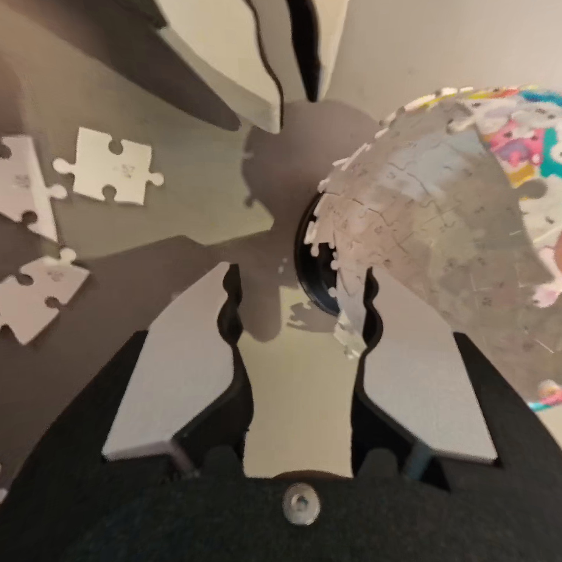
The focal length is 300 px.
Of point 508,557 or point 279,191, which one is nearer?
point 508,557

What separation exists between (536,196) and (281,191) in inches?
4.78

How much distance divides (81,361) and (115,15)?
151 millimetres

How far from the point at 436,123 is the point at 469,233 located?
0.04 m

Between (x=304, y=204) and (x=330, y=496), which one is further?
(x=304, y=204)

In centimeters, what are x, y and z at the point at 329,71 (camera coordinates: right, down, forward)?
(2.0, -8.2, 12.3)

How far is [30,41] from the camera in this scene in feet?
0.42

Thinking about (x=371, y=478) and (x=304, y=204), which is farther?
(x=304, y=204)

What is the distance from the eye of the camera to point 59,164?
0.442ft

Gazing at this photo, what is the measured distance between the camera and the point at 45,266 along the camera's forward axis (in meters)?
0.14

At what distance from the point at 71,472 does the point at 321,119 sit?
179mm

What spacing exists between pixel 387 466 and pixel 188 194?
143 mm

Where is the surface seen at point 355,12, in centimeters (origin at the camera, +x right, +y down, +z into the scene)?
(4.2, -14.4, 16.7)

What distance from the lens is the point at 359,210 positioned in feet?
0.40

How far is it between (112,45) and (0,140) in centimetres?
5.9

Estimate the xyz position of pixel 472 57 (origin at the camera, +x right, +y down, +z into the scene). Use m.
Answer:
(0.127, -0.146, 0.196)

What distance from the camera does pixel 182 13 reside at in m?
0.09

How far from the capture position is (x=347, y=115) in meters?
0.18

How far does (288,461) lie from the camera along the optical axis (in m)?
0.20

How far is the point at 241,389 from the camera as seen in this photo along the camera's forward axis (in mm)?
73

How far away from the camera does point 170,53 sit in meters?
0.14
